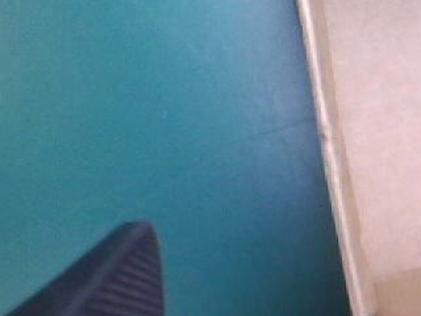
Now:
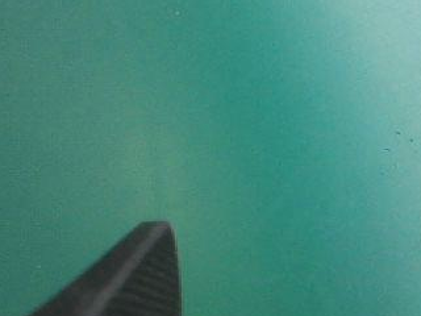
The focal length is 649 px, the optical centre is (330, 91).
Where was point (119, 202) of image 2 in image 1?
out of view
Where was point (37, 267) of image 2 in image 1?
out of view
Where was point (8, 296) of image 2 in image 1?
out of view
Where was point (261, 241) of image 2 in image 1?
out of view
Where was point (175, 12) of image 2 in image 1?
out of view
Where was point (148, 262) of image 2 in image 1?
on the gripper
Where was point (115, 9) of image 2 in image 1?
out of view
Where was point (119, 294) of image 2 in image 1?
on the gripper
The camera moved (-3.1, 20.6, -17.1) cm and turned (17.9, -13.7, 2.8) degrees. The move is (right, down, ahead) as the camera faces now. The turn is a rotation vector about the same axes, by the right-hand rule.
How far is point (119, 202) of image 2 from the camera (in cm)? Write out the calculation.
Match in image 1: out of view, so can't triangulate
Depth by eye ≈ 45.4 cm
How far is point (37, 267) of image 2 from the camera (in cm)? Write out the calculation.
Match in image 1: out of view, so can't triangulate
Depth by eye ≈ 44.6 cm
